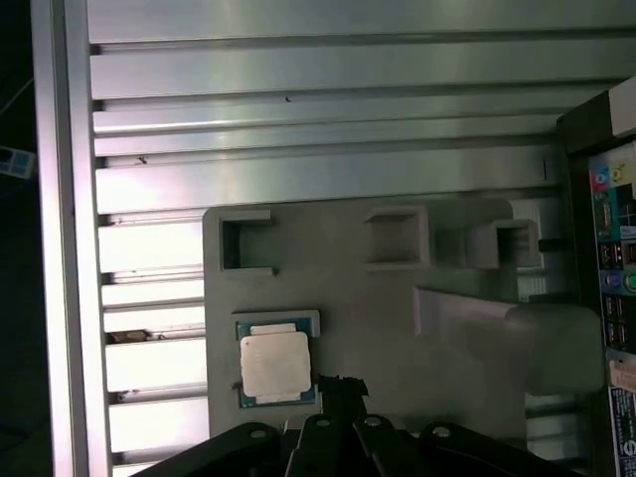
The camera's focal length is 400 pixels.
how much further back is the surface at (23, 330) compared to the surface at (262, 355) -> 784 millimetres.
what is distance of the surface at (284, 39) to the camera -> 282 millimetres.
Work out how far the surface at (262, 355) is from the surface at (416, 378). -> 108 millimetres.
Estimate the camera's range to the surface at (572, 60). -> 295 millimetres.
